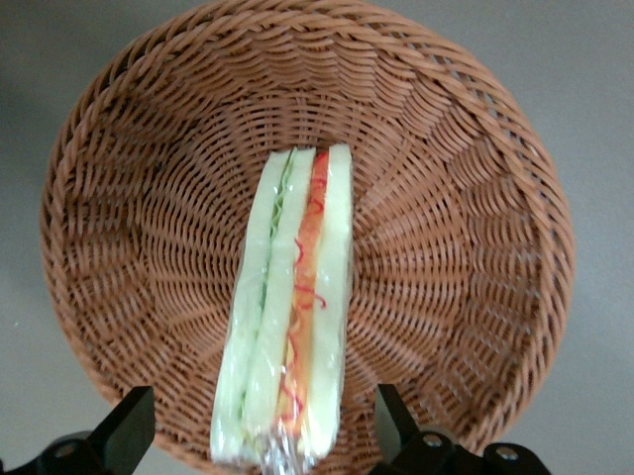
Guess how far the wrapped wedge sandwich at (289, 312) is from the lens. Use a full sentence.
The camera sees the wrapped wedge sandwich at (289, 312) at a depth of 6.5 in.
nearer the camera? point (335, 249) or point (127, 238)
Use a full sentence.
Comparing point (335, 249) with point (127, 238), the nearer to the camera is point (335, 249).
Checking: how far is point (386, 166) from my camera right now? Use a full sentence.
In this image, the depth of point (386, 166) is roughly 8.7 in.
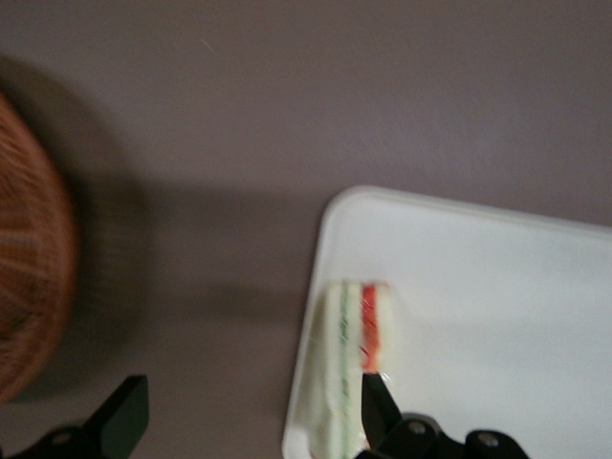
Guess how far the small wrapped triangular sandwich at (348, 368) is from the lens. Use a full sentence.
The camera sees the small wrapped triangular sandwich at (348, 368) at a depth of 11.2 in.
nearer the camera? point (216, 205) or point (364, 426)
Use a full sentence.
Comparing point (216, 205) with point (364, 426), the nearer to the camera is point (364, 426).
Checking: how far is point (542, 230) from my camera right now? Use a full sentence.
In this image, the depth of point (542, 230) is roughly 11.7 in.
